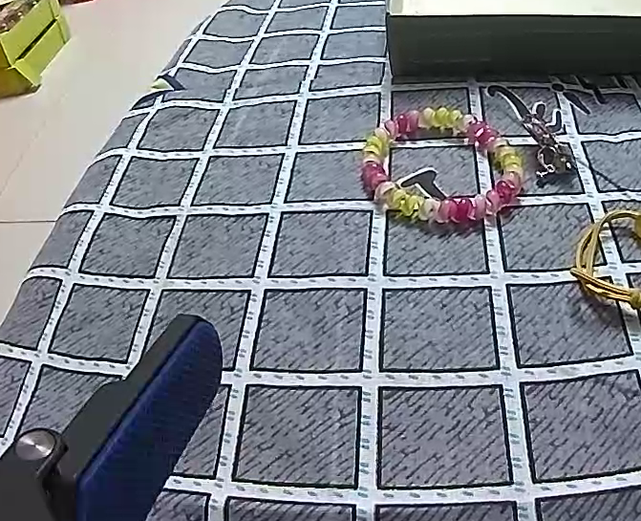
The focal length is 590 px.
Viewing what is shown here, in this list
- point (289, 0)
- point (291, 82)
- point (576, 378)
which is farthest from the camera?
point (289, 0)

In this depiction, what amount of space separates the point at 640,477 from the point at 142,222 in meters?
0.217

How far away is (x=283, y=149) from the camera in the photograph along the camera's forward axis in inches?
10.79

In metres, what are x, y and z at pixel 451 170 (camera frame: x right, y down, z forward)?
(0.056, -0.038, 0.245)

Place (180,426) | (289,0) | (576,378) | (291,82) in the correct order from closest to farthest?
(180,426), (576,378), (291,82), (289,0)

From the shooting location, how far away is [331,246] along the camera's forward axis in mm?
227

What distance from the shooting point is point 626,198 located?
214 mm

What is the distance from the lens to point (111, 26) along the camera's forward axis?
2.020m

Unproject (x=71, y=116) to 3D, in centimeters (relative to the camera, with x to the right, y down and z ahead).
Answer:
(-75.2, -38.0, 159.7)

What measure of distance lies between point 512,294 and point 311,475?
9.2 centimetres

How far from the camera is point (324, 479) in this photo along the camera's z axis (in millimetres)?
166

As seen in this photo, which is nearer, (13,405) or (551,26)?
(13,405)

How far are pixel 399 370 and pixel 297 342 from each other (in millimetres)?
37

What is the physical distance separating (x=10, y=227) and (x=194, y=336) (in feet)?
4.555

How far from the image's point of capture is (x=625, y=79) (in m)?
0.267

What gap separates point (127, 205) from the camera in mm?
265

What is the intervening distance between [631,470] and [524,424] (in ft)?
0.115

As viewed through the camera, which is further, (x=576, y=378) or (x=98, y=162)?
(x=98, y=162)

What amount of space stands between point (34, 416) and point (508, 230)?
193 mm

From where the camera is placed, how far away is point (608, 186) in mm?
221

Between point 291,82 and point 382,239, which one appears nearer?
point 382,239

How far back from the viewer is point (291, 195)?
251mm

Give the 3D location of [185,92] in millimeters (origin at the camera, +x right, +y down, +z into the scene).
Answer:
(-80, -91, 322)
